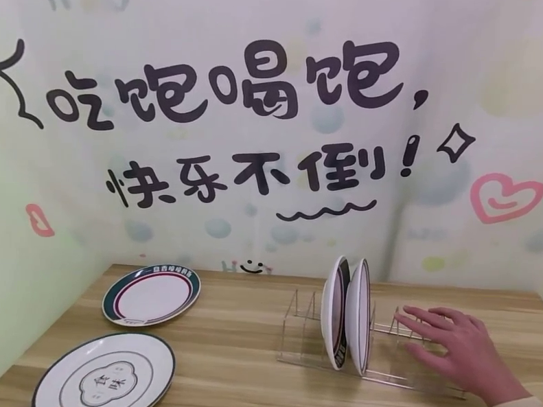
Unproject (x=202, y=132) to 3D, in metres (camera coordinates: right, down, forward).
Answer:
(-0.126, -0.144, 0.607)

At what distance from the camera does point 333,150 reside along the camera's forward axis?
58.2 cm

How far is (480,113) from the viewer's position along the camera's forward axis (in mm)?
551

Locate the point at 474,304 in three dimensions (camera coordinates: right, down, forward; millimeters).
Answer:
(430, 235, 675)

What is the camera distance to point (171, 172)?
0.649 m

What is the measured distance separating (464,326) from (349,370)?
203mm

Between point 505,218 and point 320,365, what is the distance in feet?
1.527

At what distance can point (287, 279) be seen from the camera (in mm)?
763

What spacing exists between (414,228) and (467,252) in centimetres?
12.7

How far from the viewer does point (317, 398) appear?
0.505m

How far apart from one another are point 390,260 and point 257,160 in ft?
1.276

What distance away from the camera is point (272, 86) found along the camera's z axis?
546mm

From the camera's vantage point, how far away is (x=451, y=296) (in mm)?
701

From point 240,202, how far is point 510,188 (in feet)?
1.705

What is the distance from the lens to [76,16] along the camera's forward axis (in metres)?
0.522

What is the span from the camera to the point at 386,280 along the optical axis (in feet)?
2.508

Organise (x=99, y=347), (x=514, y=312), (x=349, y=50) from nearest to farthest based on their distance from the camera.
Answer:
(x=349, y=50) → (x=99, y=347) → (x=514, y=312)

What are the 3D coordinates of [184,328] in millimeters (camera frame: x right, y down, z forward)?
(-166, 263, 627)

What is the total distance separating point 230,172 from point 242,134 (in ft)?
0.301

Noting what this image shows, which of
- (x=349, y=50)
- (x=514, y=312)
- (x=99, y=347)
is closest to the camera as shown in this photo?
(x=349, y=50)

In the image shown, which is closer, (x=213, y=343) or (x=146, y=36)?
(x=146, y=36)

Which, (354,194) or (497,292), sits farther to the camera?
(497,292)

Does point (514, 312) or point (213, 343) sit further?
point (514, 312)
